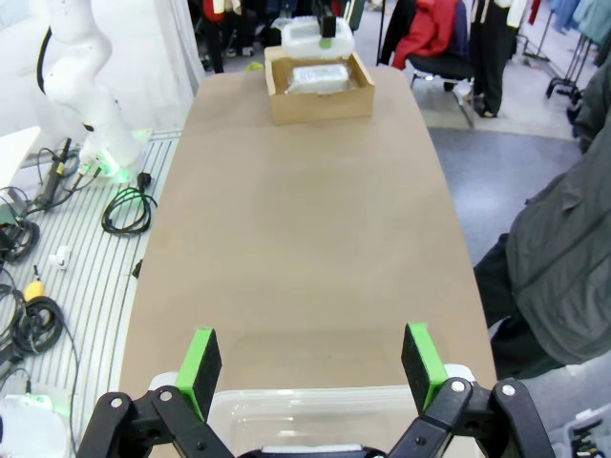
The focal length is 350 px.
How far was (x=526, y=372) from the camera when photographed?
29.19 inches

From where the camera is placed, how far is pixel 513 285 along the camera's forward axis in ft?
2.216

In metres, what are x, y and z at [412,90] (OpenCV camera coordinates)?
(0.823, -1.135, 2.446)

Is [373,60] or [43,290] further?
[373,60]

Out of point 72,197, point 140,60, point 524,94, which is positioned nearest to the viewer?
point 72,197

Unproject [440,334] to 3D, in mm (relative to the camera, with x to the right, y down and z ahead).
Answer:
(210, 152, 503)

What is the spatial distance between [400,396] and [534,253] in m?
0.446

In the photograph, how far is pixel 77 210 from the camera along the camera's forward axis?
2.824 ft

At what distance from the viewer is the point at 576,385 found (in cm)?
117.4

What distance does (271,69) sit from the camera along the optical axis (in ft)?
2.603

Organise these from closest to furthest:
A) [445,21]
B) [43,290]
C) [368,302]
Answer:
[368,302]
[43,290]
[445,21]

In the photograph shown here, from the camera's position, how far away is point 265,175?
2.317 ft

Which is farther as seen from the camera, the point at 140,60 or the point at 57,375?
the point at 140,60

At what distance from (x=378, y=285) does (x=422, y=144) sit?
14.76 inches

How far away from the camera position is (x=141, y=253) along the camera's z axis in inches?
30.26

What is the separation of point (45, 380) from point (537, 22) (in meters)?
5.953

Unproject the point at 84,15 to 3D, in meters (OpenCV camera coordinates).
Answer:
(-0.501, -0.500, 0.553)

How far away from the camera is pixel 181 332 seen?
0.522 metres

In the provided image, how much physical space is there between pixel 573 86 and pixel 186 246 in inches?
146.93

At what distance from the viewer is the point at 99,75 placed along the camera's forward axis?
1.665 meters

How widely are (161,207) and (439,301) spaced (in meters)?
0.557

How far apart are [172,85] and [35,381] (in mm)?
1754

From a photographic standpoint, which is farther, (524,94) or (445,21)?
(524,94)
